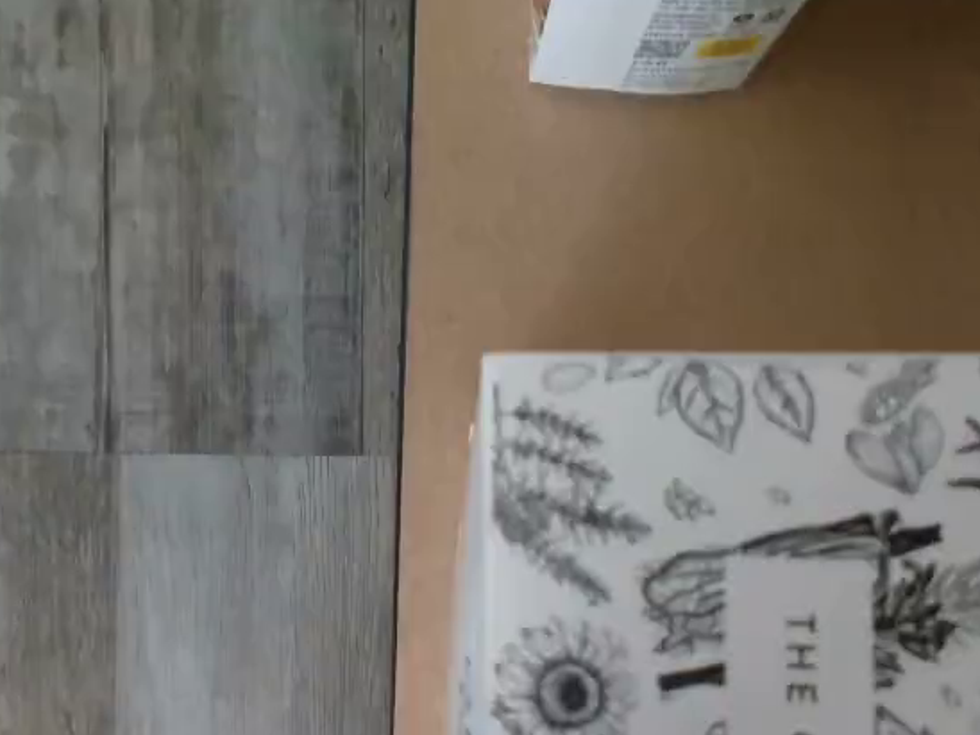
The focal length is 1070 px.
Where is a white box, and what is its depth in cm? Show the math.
Position in the image: (658, 43)
Opposite edges: (533, 42), (773, 42)
Apparent size = 773 - 533 = 240 px
Actual size ≈ 5.8 cm
Distance = focal length * actual size / apparent size = 1070 * 5.8 / 240 = 25.9 cm
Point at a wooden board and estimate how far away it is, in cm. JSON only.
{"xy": [40, 517], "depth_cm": 36.5}
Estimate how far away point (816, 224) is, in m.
0.296
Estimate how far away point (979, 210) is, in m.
0.297
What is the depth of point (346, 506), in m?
0.367
